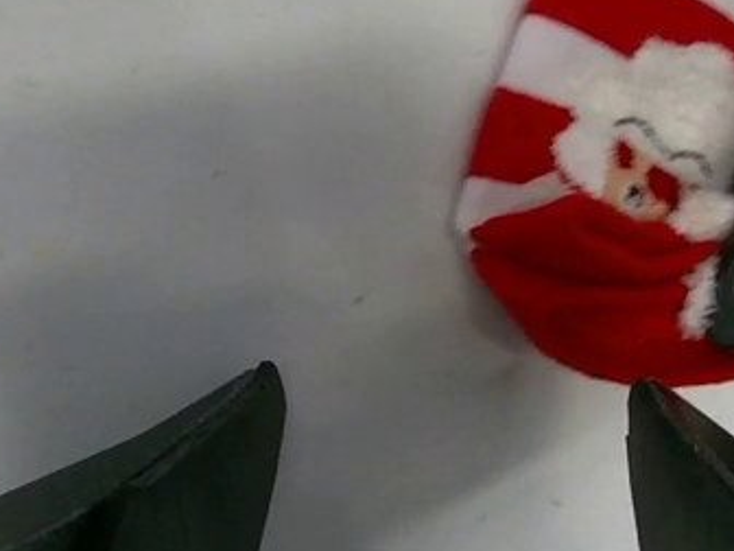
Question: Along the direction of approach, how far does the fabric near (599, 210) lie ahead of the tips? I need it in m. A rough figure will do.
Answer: about 0.03m

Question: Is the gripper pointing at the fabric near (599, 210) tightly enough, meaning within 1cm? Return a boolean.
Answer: false

